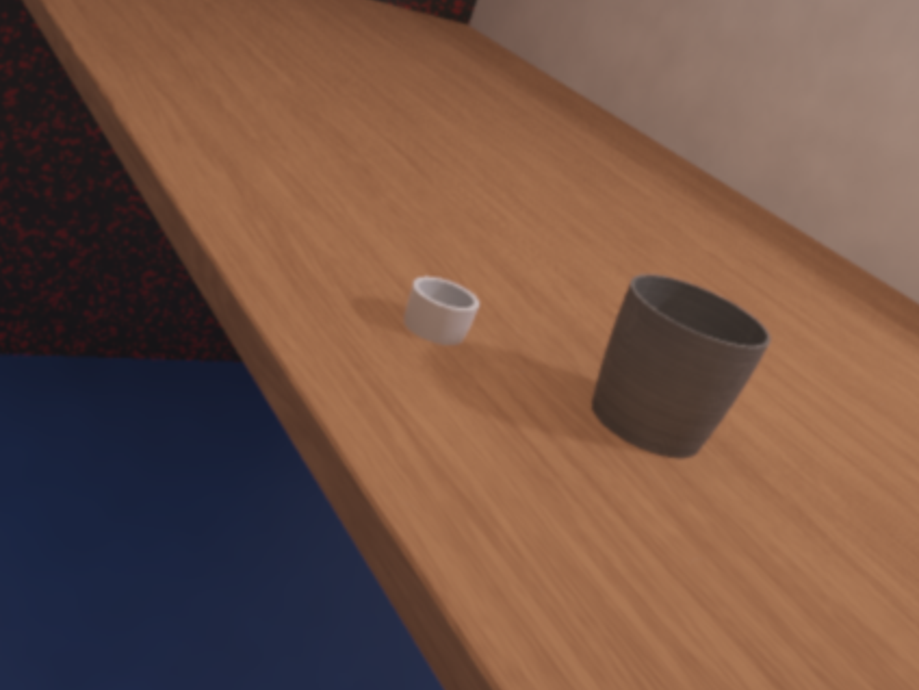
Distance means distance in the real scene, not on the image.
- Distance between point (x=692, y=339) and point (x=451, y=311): 15.8 cm
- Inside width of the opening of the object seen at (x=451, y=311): 4.0 cm
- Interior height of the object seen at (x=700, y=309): 8.5 cm
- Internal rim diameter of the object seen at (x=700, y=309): 8.9 cm
